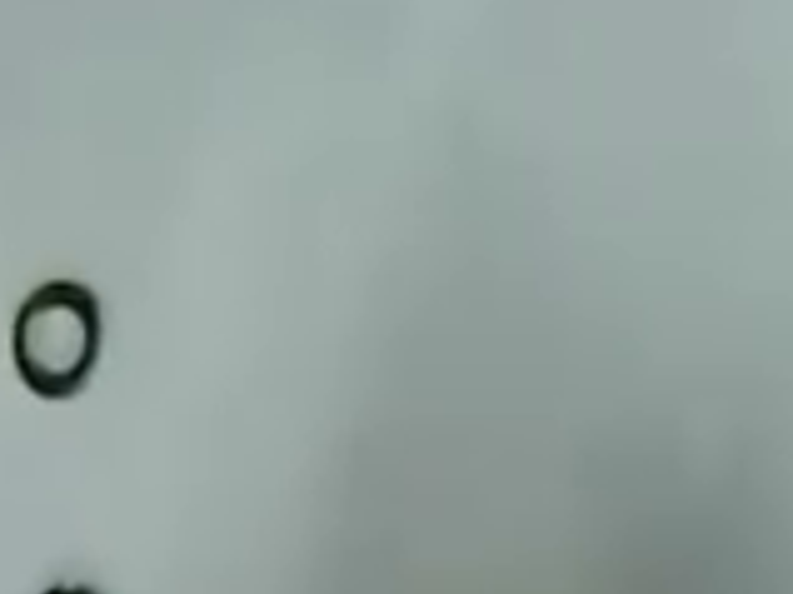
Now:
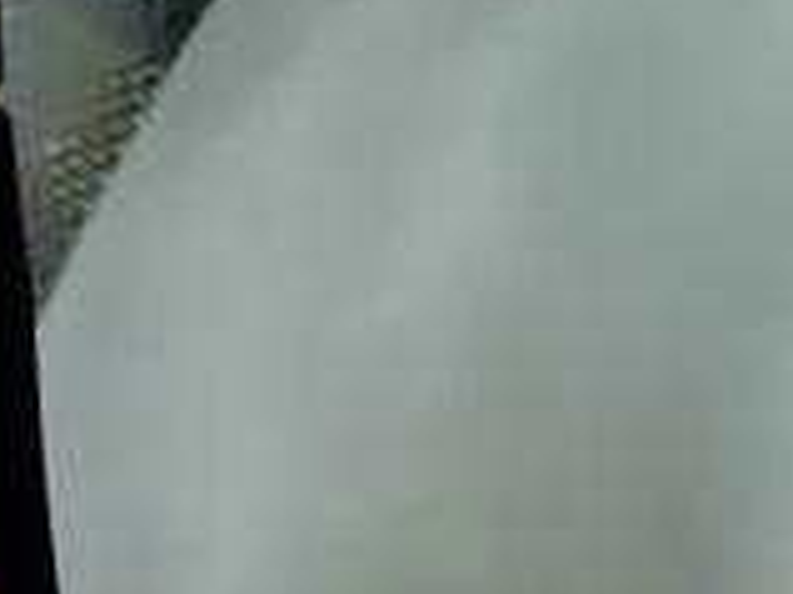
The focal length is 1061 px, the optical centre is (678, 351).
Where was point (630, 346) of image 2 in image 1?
out of view
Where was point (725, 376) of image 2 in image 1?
[47, 34]
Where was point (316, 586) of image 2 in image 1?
out of view
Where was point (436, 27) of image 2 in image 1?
out of view
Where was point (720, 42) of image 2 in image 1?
out of view
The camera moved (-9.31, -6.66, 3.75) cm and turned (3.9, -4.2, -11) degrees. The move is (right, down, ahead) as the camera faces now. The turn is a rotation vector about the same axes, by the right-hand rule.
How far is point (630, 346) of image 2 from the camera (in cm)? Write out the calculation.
Match in image 1: out of view, so can't triangulate
Estimated depth ~ 13.1 cm
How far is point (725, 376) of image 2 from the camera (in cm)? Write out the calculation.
Match in image 1: (47, 34)
Lens distortion: too large to triangulate
Estimated depth ~ 13.0 cm
